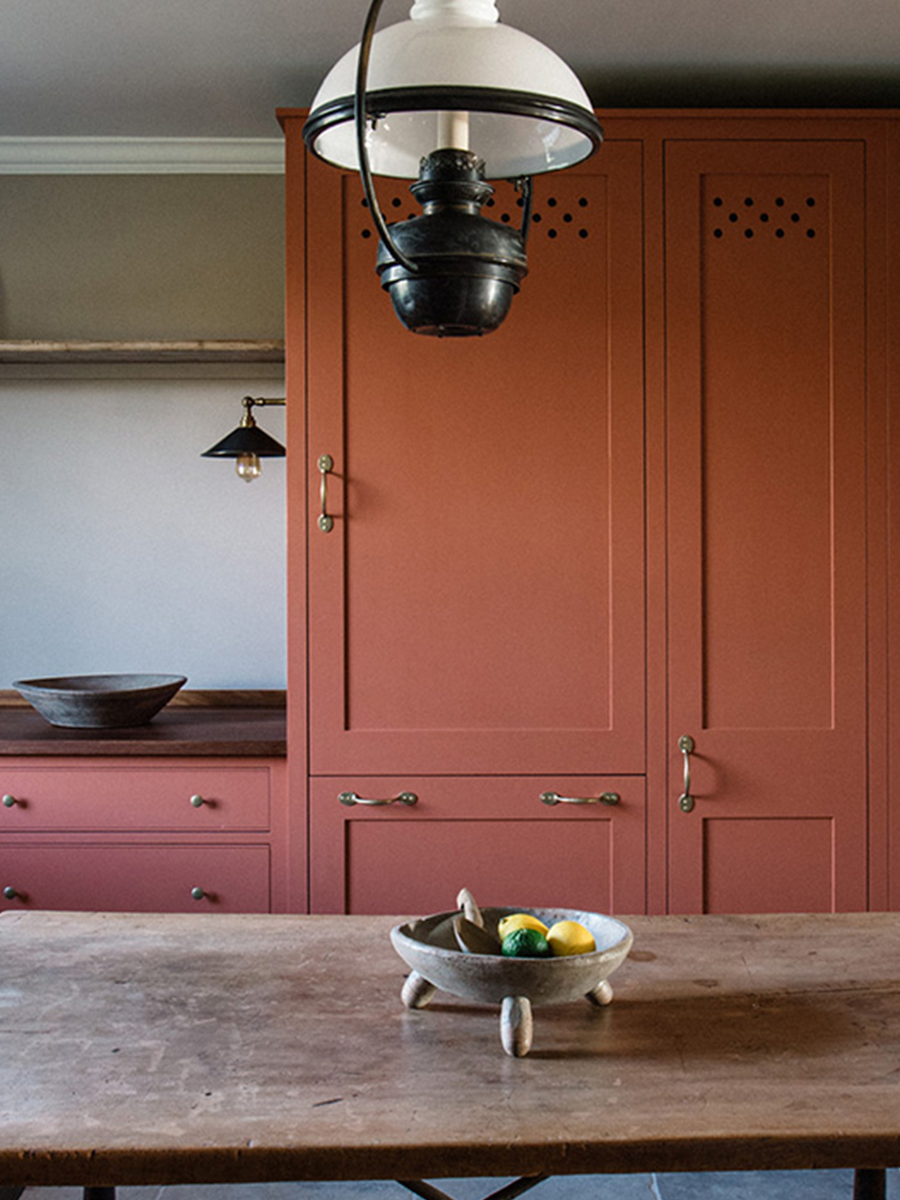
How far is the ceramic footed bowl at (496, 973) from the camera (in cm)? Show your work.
Endpoints: (395, 951), (633, 940)
Actual span ≈ 30.5 cm
Apparent span = √((633 - 395)² + (951 - 940)²) = 238 px
Focal length ≈ 1320 px
Depth = focal length · actual span / apparent span = 1320 · 30.5 / 238 = 169.2 cm
